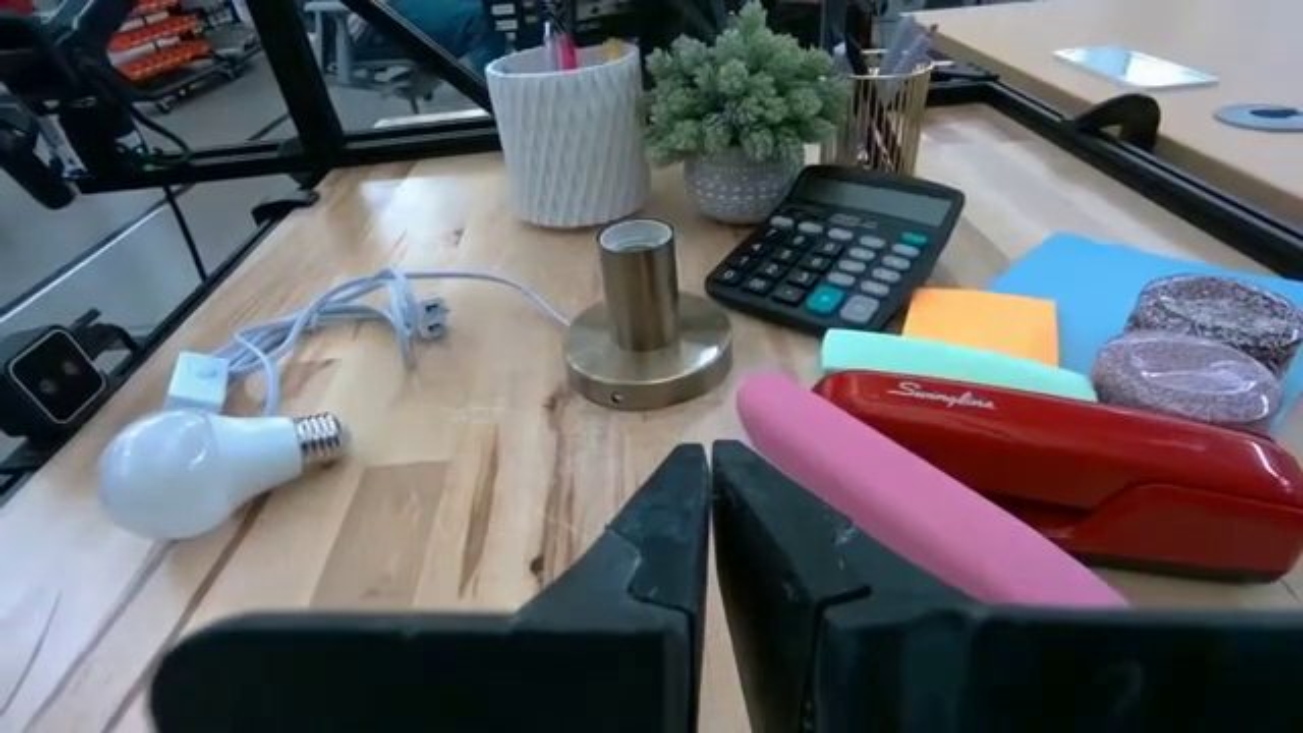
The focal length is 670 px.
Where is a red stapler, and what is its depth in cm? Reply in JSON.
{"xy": [1165, 495], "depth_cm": 22.7}
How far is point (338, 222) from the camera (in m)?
0.595
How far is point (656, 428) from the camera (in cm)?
33.8
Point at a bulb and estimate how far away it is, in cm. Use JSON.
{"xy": [192, 461], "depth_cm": 27.5}
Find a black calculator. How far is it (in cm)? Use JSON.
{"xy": [825, 271], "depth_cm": 40.8}
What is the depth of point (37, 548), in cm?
30.2
